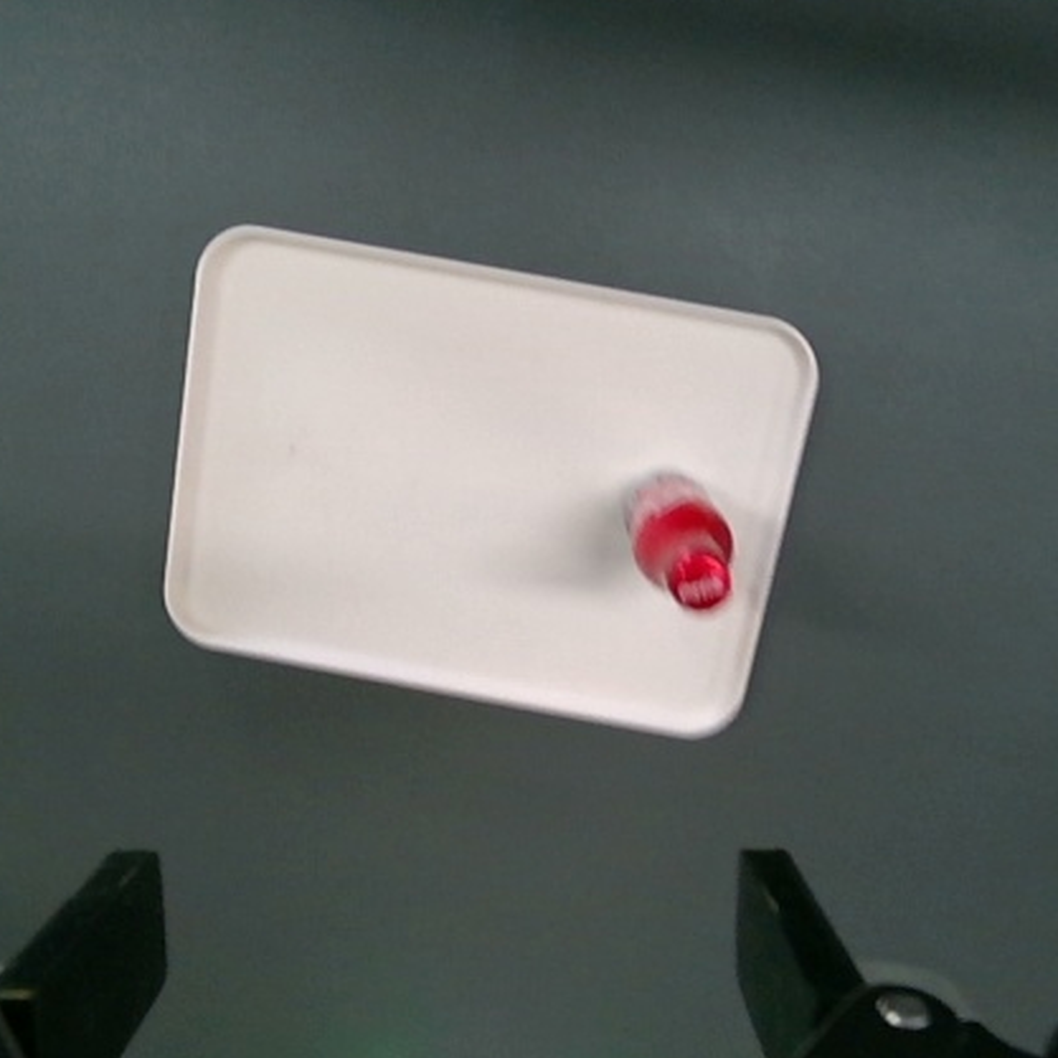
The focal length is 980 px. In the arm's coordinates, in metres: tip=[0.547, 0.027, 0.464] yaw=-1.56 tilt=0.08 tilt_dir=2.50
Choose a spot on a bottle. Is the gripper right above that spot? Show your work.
Bottle: at (678, 531)
Going straight down, the gripper lands at: (524, 477)
Error right in the image ~ 0.081 m
Error up in the image ~ -0.013 m
Image right, in the arm's axes = (cos(yaw), sin(yaw)) = (cos(-1.56), sin(-1.56)) = (0.011, -1.000)
Image up, in the arm's axes = (-sin(yaw), cos(yaw)) = (1.000, 0.011)
Move = error right * image right + error up * image up = 0.081 * (0.011, -1.000) + (-0.013) * (1.000, 0.011) = (-0.012, -0.081) m
Target = tip + move = (0.547, 0.027) + (-0.012, -0.081) = (0.535, -0.054) m
Length of the move = sqrt((-0.012)**2 + (-0.081)**2) = 0.082 m
Lined up (within 0.02 m)? 0.082 >= 0.02, so no
